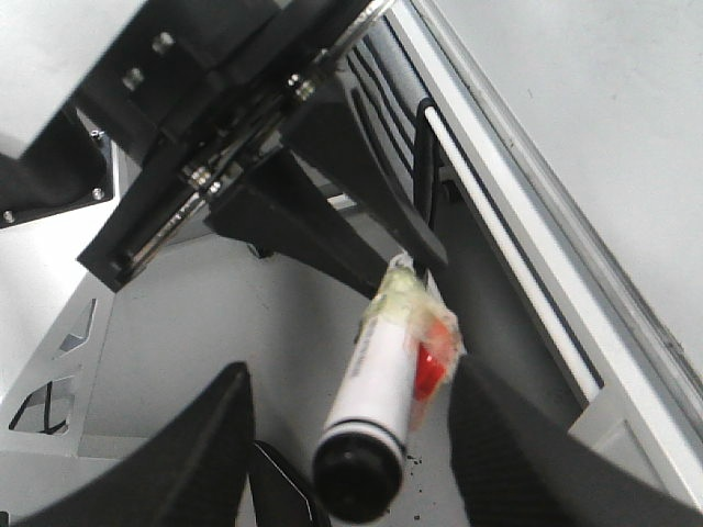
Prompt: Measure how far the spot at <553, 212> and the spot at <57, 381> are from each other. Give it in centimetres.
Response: The distance is about 44.6 cm.

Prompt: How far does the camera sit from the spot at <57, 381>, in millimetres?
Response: About 490 mm.

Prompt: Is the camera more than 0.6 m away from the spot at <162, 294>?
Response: Yes

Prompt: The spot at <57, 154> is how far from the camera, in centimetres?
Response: Maybe 40.0 cm.

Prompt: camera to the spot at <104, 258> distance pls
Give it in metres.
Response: It's about 0.184 m away.

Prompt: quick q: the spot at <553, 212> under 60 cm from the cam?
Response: Yes

